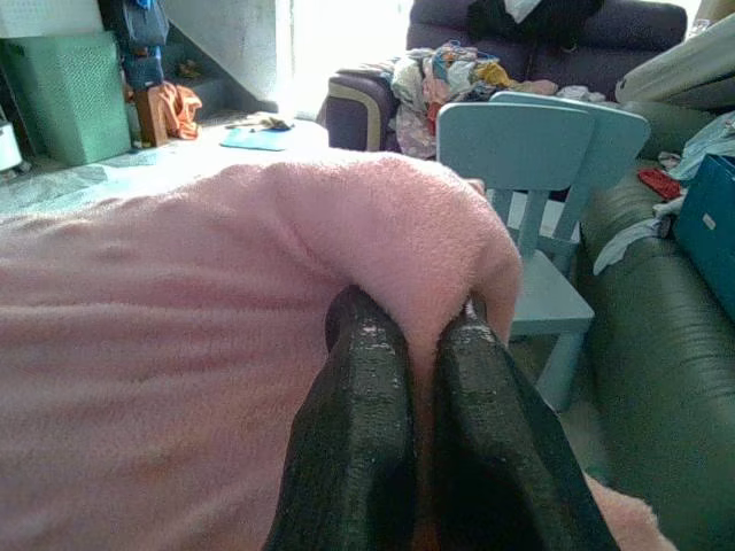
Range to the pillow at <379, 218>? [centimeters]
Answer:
9.0 cm
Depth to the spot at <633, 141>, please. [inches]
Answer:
41.5 in
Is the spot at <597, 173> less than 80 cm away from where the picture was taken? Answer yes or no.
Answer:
No
